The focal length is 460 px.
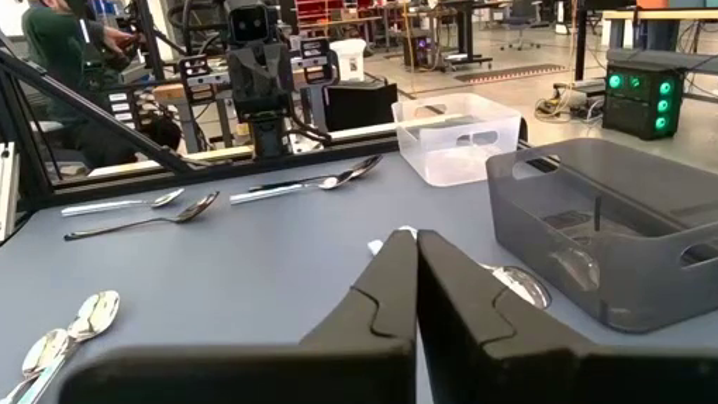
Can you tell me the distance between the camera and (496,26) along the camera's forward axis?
4808 mm

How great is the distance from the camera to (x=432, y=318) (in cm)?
8.4

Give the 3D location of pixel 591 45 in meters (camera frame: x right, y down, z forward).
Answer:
(2.168, -1.454, 4.173)

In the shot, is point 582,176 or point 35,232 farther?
point 35,232

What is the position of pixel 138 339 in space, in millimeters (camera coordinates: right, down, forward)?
(-185, 116, 392)

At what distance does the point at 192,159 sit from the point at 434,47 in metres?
4.133

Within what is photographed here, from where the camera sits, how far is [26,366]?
1.186ft

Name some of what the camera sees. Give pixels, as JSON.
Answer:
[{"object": "person", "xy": [75, 47]}, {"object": "black bin", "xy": [634, 230]}]

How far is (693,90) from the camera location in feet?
10.935

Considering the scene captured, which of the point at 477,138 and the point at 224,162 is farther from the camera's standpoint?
the point at 224,162

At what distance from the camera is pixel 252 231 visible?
0.556 metres

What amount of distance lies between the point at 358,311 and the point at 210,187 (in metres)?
0.689

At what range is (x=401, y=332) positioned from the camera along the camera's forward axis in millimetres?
63

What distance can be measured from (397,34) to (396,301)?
4.603m

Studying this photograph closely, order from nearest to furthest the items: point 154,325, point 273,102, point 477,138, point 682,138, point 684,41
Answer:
point 154,325 → point 477,138 → point 273,102 → point 682,138 → point 684,41

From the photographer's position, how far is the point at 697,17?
2718 mm

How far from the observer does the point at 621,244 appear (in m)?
0.305

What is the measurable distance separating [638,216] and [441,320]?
0.451 metres
